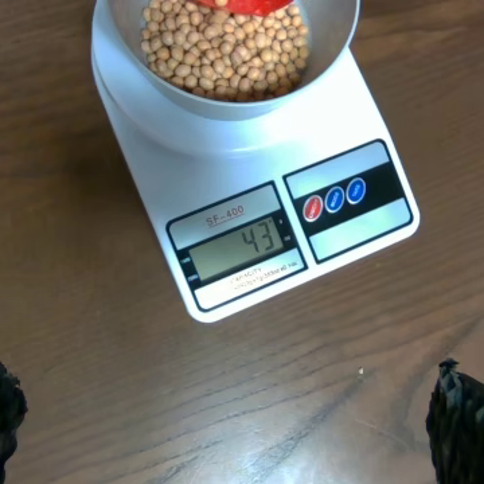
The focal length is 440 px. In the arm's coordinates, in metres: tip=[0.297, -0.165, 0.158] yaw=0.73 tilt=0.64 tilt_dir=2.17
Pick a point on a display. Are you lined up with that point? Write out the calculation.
Display: pixel (250, 242)
Spot straight below the gripper: (199, 347)
Offset right in the picture ≈ 0.028 m
Offset up in the picture ≈ 0.061 m
Picture right, in the arm's axes = (cos(yaw), sin(yaw)) = (cos(0.73), sin(0.73)) = (0.745, 0.667)
Picture up, in the arm's axes = (-sin(yaw), cos(yaw)) = (-0.667, 0.745)
Move = offset right × picture right + offset up × picture up = 0.028 × (0.745, 0.667) + 0.061 × (-0.667, 0.745) = (-0.020, 0.064) m
New position = tip + move = (0.297, -0.165) + (-0.020, 0.064) = (0.277, -0.101) m
Length of the move = √((-0.020)² + 0.064²) = 0.067 m
Lined up (within 0.02 m)? 0.067 ≥ 0.02, so no
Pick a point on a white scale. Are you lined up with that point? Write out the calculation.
White scale: pixel (269, 215)
Spot straight below the gripper: (199, 347)
Offset right in the picture ≈ 0.038 m
Offset up in the picture ≈ 0.076 m
Picture right, in the arm's axes = (cos(yaw), sin(yaw)) = (cos(0.73), sin(0.73)) = (0.745, 0.667)
Picture up, in the arm's axes = (-sin(yaw), cos(yaw)) = (-0.667, 0.745)
Move = offset right × picture right + offset up × picture up = 0.038 × (0.745, 0.667) + 0.076 × (-0.667, 0.745) = (-0.022, 0.082) m
New position = tip + move = (0.297, -0.165) + (-0.022, 0.082) = (0.275, -0.083) m
Length of the move = √((-0.022)² + 0.082²) = 0.085 m
Lined up (within 0.02 m)? 0.085 ≥ 0.02, so no
